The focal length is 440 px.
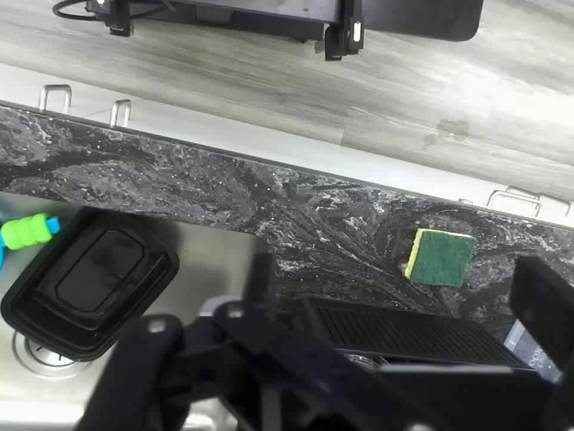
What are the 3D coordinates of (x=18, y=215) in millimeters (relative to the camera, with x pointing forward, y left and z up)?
(601, 350, 0)

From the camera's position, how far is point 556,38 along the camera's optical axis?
1409 millimetres

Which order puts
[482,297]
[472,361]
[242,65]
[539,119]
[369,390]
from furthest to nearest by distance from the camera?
[539,119] → [242,65] → [482,297] → [472,361] → [369,390]

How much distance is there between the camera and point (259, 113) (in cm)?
131.5

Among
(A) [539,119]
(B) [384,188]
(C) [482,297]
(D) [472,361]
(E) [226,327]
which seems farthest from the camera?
(A) [539,119]

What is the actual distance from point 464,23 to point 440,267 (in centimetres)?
31.4

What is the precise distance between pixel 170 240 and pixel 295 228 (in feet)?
0.707

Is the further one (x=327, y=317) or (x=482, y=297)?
(x=482, y=297)

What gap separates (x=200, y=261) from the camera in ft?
2.193

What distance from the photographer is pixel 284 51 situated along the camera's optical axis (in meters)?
1.273

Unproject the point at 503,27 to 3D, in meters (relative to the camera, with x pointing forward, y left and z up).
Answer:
(1.365, -0.690, 0.601)

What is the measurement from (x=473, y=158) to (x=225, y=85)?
86.2 cm

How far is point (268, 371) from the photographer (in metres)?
0.094

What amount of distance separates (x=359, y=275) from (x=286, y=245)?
109 mm

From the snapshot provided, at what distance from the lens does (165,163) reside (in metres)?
0.480

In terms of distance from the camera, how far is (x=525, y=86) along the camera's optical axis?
1.436 m

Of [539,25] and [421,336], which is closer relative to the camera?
[421,336]

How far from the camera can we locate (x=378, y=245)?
55.8 cm

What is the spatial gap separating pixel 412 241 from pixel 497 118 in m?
1.101

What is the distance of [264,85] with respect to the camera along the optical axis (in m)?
1.293

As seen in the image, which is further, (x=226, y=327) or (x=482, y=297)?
(x=482, y=297)

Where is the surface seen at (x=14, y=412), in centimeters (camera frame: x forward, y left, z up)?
(68.2, 40.5, -29.4)

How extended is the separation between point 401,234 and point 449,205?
0.245ft
